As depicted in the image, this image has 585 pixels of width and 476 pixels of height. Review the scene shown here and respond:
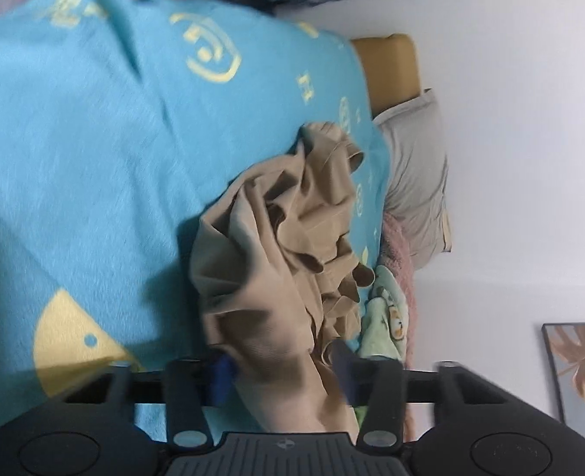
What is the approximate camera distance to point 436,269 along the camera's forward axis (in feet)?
4.695

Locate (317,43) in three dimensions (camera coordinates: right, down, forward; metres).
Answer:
(0.044, -0.341, 0.494)

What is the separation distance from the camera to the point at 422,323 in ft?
4.146

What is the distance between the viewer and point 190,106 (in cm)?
19.1

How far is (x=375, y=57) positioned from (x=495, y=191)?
72.3 cm

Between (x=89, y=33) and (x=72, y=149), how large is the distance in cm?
6.9

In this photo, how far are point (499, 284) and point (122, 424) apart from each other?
165.5 cm

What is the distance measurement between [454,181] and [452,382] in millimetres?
1297

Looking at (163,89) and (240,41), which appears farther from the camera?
(240,41)

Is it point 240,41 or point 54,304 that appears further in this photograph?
point 240,41

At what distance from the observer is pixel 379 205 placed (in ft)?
3.214

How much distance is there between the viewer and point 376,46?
2.951 feet

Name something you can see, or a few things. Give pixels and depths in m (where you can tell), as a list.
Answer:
- crumpled tan garment (275, 234)
- turquoise bed sheet (66, 160): 0.109 m

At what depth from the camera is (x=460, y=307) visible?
128.3 centimetres

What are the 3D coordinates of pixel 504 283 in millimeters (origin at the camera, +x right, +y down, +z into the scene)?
(1038, 196, 1326)

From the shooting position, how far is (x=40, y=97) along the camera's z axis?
0.313ft

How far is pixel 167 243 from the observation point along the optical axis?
0.518ft

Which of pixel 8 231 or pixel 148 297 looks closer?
pixel 8 231
